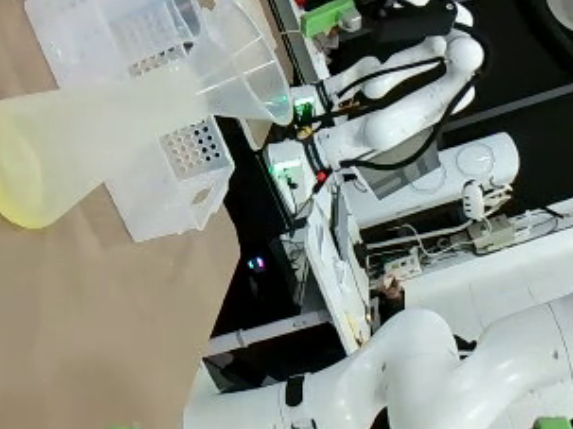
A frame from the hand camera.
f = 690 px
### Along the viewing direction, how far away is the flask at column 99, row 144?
46.7 cm.

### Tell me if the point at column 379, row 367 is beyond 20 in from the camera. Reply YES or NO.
YES.

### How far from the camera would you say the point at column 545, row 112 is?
473.3 cm.

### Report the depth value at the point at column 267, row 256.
277.4 cm.

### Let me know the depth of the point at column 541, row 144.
484.2 cm.

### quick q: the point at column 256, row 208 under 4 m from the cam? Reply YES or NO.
YES.

